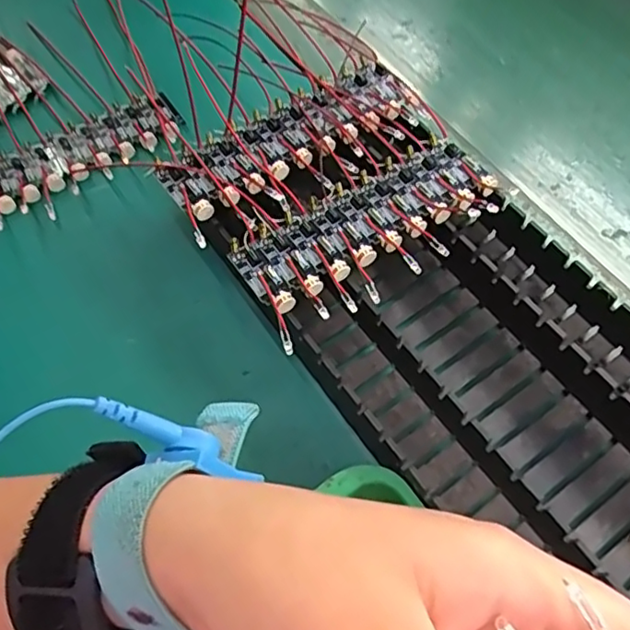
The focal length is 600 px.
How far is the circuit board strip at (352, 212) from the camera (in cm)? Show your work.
Opposite edges: (246, 283), (482, 171)
True size ≈ 12.9 cm
Size in pixels = sqrt((482 - 246)^2 + (283 - 171)^2) = 261 px
Distance = focal length * true size / size in pixels = 600 * 12.9 / 261 = 29.7 cm
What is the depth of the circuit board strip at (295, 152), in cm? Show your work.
Opposite edges: (207, 195), (412, 104)
True size ≈ 12.3 cm
Size in pixels = sqrt((412 - 207)^2 + (195 - 104)^2) = 224 px
Distance = focal length * true size / size in pixels = 600 * 12.3 / 224 = 32.9 cm
